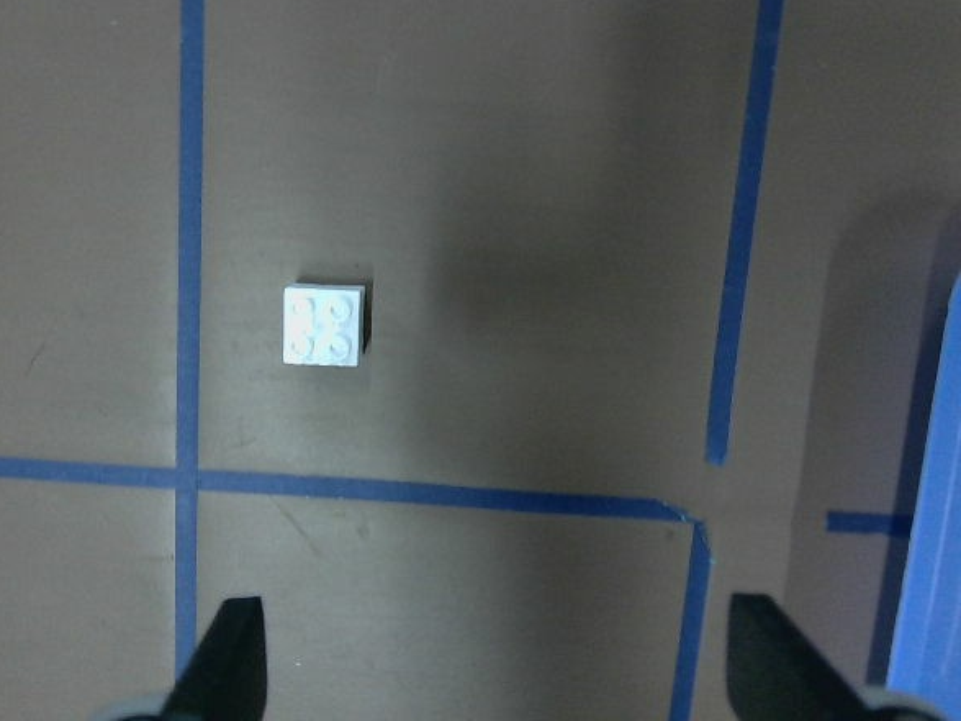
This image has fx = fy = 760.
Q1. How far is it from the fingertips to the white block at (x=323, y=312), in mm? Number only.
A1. 184

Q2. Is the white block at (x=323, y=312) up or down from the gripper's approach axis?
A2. up

